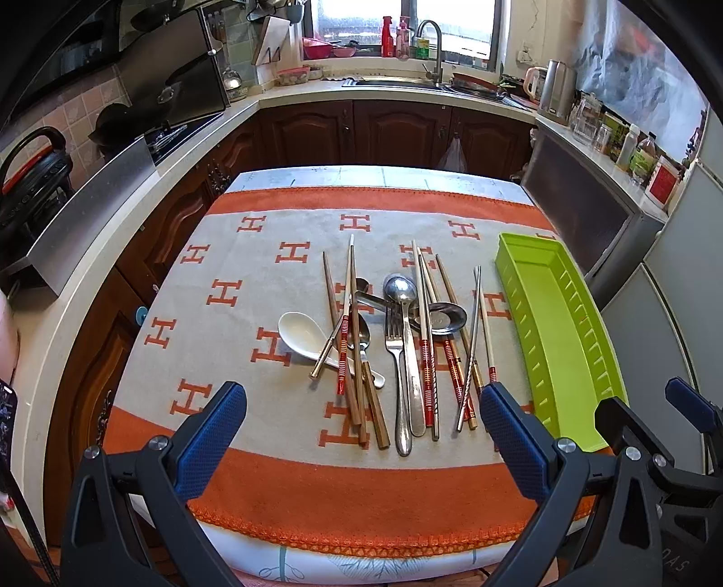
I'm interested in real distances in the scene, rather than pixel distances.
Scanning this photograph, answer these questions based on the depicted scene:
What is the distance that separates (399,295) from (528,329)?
15.8cm

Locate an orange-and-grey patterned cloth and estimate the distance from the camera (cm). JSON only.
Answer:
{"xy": [253, 253], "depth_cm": 38.6}

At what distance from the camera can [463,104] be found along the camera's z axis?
0.78 metres

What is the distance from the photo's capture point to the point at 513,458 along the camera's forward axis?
0.07m

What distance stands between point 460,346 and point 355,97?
0.94 metres

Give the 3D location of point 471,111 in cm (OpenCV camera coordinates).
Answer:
(42.0, -73.4, 79.6)

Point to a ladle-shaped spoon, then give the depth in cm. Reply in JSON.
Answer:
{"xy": [445, 316], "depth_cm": 30.5}

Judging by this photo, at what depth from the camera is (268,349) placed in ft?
0.96

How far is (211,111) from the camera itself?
713mm

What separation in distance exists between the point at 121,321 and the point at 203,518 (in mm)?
357

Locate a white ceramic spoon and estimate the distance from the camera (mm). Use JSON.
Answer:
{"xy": [298, 332], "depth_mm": 286}

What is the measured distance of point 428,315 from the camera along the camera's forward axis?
0.30 m

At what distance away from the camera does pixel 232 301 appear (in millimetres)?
334

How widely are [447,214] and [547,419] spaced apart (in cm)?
35.2

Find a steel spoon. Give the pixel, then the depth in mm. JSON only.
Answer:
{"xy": [400, 289], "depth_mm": 332}

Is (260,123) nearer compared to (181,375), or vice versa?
(181,375)

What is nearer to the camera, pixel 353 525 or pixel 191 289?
pixel 353 525

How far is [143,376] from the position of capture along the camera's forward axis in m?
0.27

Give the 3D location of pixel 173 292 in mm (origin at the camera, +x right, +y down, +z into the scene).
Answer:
(-275, -20, 345)

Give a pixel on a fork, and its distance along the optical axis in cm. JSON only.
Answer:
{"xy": [396, 343], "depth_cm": 29.5}

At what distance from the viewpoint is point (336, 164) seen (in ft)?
3.30

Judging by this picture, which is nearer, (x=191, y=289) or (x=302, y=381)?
(x=302, y=381)
